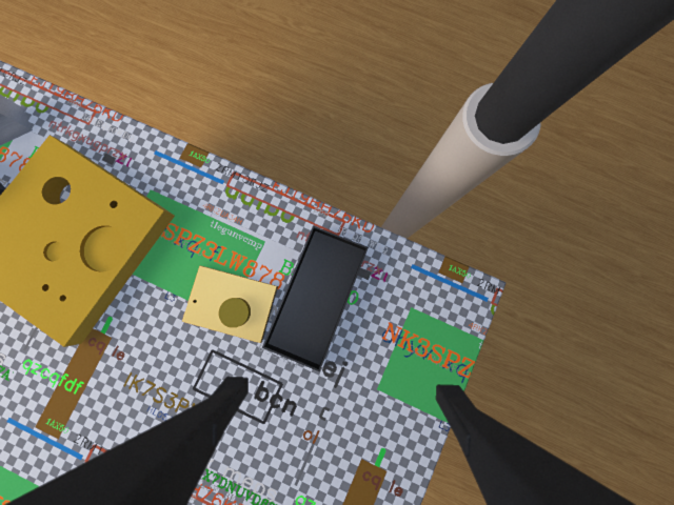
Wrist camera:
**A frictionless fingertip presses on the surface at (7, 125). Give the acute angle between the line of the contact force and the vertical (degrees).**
90

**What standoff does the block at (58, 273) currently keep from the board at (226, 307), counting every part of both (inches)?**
2.4

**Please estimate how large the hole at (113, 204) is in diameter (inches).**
0.4

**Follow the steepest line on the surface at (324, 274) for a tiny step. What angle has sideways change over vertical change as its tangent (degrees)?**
90

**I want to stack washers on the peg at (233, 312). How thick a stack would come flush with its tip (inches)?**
0.4

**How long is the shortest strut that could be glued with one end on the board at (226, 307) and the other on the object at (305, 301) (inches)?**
0.2

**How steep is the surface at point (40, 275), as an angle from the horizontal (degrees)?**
0

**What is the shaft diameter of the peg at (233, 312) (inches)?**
1.3

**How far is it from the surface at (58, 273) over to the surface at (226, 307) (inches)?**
7.3

